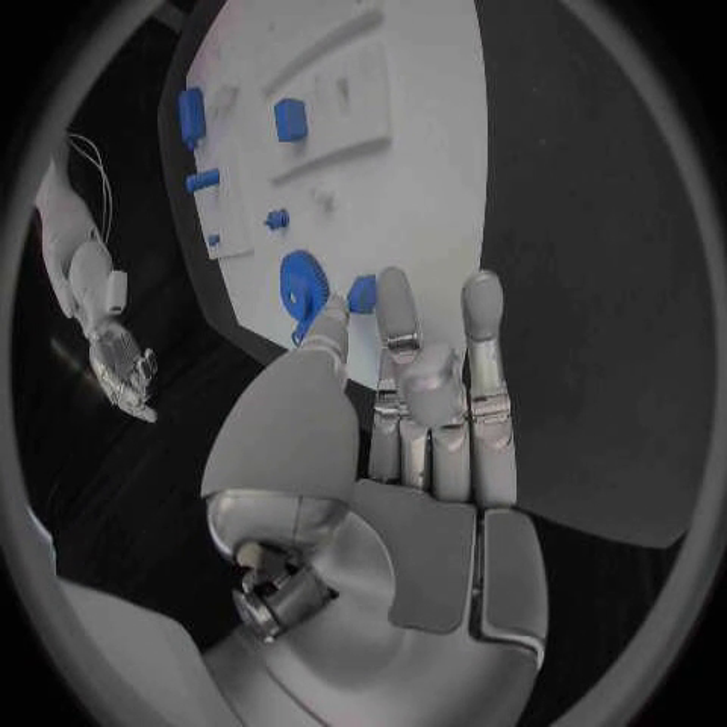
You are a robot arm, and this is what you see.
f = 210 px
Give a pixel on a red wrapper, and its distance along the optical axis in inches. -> Not visible
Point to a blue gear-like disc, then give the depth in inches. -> column 302, row 282, 6.4 inches
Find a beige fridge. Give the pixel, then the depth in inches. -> Beige fridge not visible
